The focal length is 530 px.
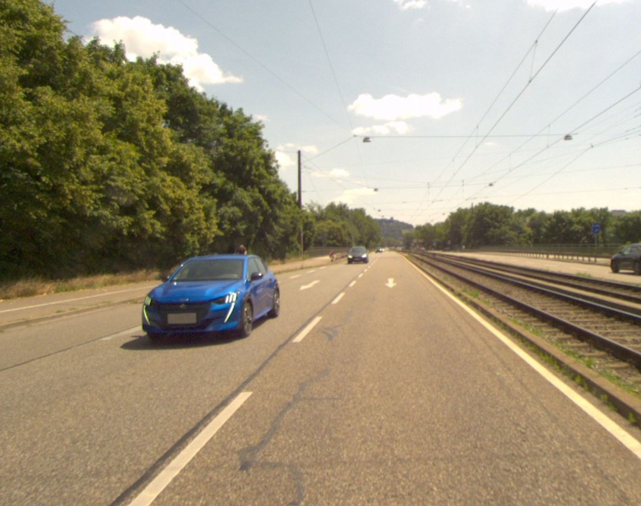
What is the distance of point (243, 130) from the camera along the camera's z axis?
4042 centimetres

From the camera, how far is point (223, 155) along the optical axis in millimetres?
37530

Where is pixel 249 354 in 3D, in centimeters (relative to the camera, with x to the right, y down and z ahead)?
(-107, 162, 873)

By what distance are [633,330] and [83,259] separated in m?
21.6

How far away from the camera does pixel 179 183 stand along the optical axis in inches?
1103

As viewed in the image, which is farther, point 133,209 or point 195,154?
point 195,154

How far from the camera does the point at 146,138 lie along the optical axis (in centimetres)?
2790

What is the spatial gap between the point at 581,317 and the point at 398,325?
13.7 feet

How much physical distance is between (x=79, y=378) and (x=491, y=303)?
999 centimetres

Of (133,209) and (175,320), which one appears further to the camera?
(133,209)

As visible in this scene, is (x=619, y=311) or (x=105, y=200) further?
(x=105, y=200)

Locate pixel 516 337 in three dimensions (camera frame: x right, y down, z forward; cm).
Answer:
(318, 135, 815)

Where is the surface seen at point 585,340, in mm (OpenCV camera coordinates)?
(4138, 1360, 7780)

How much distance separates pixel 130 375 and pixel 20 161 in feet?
39.4

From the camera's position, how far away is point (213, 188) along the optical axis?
1363 inches

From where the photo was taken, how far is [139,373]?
775 cm

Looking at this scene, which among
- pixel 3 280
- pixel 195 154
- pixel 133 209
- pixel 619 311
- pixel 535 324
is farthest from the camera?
pixel 195 154

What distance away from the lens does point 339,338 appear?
9.55 m

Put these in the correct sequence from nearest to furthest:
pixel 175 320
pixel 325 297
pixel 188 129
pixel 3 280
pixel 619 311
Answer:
pixel 175 320 < pixel 619 311 < pixel 325 297 < pixel 3 280 < pixel 188 129

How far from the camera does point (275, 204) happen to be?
41.4 meters

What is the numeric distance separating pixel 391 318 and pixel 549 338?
3.95 m

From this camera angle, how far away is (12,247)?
61.3 ft

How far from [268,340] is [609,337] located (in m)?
6.09
